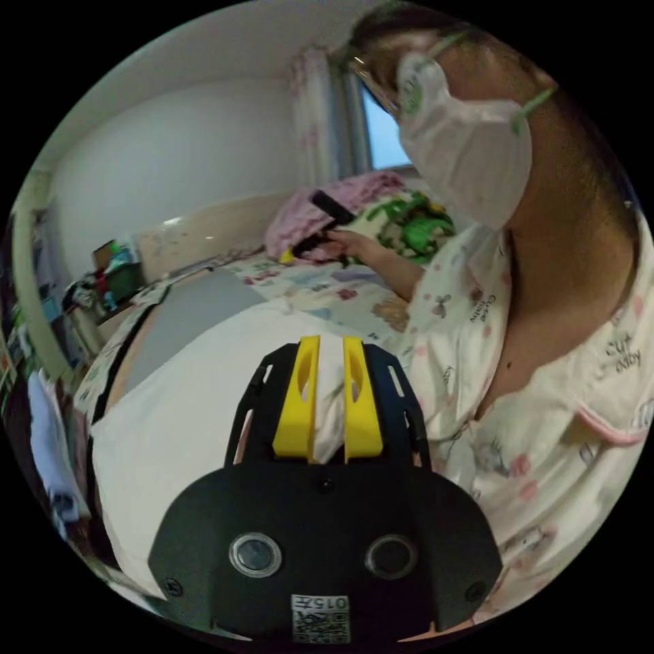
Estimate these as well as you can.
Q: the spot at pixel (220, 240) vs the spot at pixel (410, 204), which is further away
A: The spot at pixel (220, 240).
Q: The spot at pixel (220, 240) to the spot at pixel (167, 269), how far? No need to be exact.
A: 4ft.
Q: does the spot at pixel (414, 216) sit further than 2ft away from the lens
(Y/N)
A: Y.
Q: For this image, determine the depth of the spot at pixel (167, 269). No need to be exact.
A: 8ft.
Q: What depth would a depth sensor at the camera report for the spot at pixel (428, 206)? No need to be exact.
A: 4ft.
